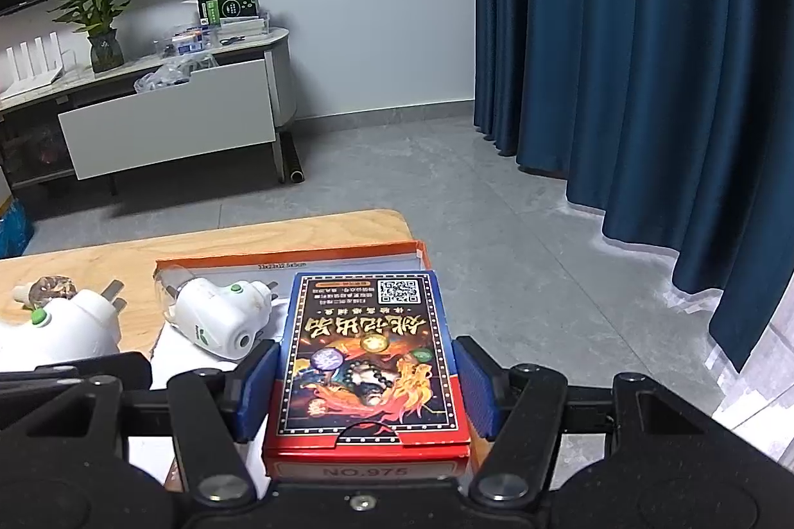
<question>will need to grip the white plug-in vaporiser at (223, 321), how wide is it
(a) 8.9 centimeters
(b) 16.0 centimeters
(c) 5.0 centimeters</question>
<answer>c</answer>
<question>The orange-rimmed white cardboard tray at (172, 355) and the white plug-in vaporiser at (223, 321): distance?
(a) 7.2 centimeters
(b) 13.1 centimeters</question>
<answer>a</answer>
